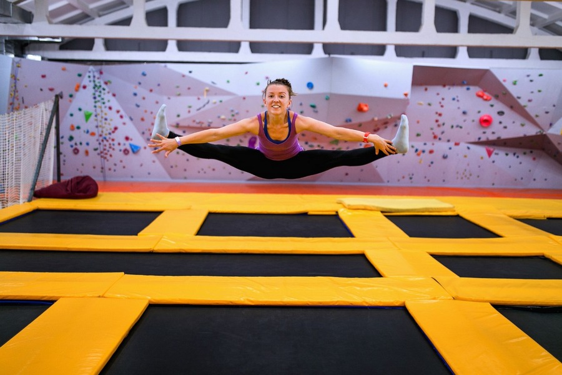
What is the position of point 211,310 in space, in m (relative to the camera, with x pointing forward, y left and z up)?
(2.31, 0.38, -0.68)

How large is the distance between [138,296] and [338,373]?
3.98ft

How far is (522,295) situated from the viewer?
8.16 ft

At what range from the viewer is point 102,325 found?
6.68ft

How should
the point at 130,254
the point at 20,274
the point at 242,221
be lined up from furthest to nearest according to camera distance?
the point at 242,221, the point at 130,254, the point at 20,274

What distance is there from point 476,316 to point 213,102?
17.9 ft

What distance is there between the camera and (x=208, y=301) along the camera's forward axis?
2.36m

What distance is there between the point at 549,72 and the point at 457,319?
21.1 ft

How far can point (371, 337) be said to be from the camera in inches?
80.6

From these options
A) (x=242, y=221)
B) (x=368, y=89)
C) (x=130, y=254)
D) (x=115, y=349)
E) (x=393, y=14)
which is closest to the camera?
(x=115, y=349)

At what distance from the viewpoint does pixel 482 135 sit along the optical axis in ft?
23.6

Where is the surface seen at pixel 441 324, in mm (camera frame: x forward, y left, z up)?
(2115, -803, -684)

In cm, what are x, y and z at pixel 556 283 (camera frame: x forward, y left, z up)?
(269, -175, -61)

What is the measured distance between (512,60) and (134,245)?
26.9 ft

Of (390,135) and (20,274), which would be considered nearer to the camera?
(20,274)

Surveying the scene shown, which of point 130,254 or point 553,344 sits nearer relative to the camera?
point 553,344

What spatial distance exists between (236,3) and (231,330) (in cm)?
417

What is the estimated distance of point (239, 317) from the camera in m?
2.24

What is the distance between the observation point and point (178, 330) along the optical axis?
2.08 metres

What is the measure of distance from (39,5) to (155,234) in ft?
11.6

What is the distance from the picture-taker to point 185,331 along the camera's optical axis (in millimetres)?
2074

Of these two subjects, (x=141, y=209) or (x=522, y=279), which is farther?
(x=141, y=209)

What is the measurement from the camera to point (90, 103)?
689cm
